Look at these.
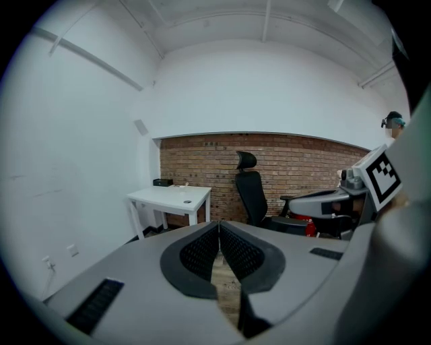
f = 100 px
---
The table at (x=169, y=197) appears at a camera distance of eighty-eight centimetres.
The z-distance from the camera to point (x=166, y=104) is one hundred thirteen centimetres.
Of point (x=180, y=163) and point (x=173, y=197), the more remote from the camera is point (x=180, y=163).
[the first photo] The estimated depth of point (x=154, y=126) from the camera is one hundred nineteen centimetres.
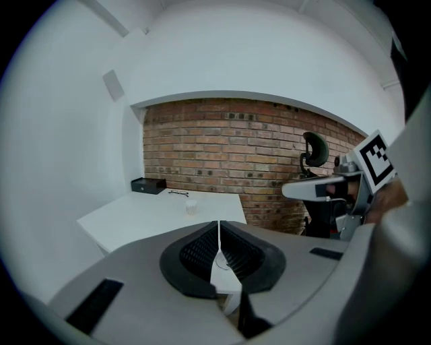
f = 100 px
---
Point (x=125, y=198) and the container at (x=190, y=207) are fifty centimetres apart.
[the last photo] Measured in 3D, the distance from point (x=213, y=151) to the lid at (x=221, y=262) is sixty-two centimetres.
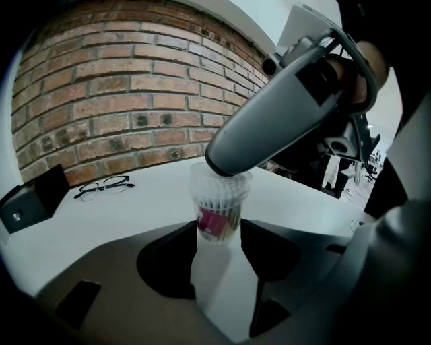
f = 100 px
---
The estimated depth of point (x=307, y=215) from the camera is thirteen centimetres.
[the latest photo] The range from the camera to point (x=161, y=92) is twenty-five centimetres.
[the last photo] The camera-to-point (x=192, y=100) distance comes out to thirty-two centimetres.
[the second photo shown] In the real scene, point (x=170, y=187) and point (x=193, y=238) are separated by seventy-nine centimetres, point to point.
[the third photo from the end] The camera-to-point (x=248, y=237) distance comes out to seven centimetres.
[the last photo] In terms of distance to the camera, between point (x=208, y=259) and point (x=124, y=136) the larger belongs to point (x=124, y=136).
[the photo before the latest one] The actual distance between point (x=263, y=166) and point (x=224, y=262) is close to sixty-three centimetres.
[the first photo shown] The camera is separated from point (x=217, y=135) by one hundred twenty-three centimetres.
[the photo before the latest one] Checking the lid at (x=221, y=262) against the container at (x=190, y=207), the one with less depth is the lid.
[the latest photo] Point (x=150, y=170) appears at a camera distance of twenty-seven centimetres.
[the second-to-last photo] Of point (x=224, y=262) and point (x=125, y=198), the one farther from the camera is point (x=125, y=198).
